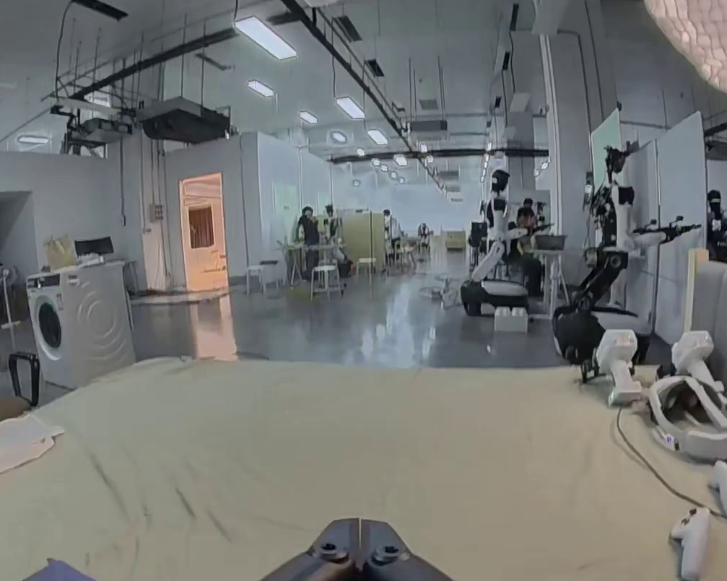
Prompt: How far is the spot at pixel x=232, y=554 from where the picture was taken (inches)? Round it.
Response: The spot at pixel x=232, y=554 sits about 18 in away.

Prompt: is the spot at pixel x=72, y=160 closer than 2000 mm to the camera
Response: no

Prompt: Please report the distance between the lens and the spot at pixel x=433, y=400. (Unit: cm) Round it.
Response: That's 98 cm.

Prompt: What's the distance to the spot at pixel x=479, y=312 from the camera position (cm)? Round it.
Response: 415 cm or so.

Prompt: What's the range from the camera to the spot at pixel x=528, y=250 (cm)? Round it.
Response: About 402 cm from the camera.

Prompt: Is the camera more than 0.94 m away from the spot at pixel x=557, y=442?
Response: no

